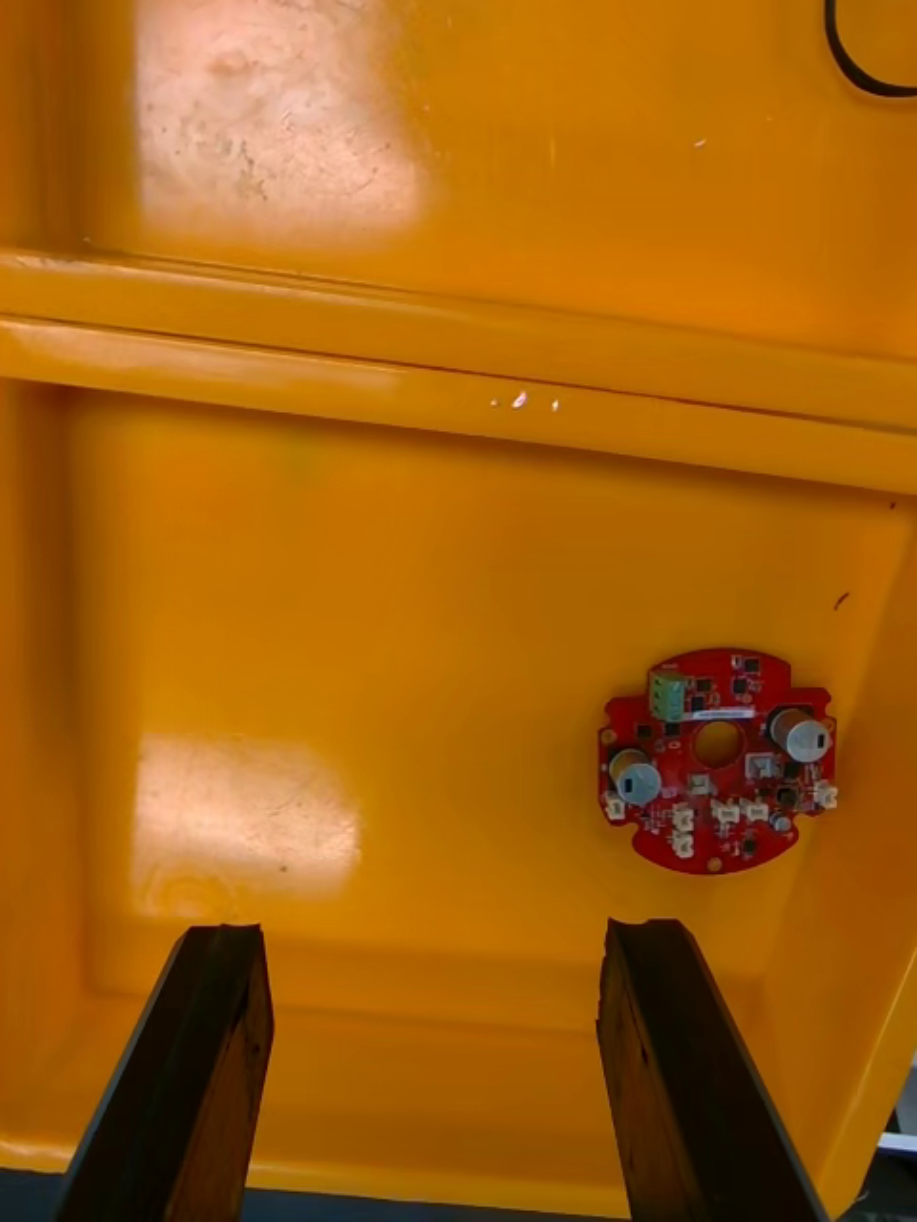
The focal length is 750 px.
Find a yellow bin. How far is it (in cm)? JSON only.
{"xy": [342, 455], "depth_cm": 25.9}
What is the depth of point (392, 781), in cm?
30.0
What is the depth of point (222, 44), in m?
0.221
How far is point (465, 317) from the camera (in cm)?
18.5
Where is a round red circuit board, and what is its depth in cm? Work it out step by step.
Pixel: (717, 766)
Edges: (600, 761), (833, 761)
Apparent size = 833 − 600 = 233 px
Actual size ≈ 8.9 cm
Depth = focal length × actual size ÷ apparent size = 750 × 8.9 ÷ 233 = 28.6 cm
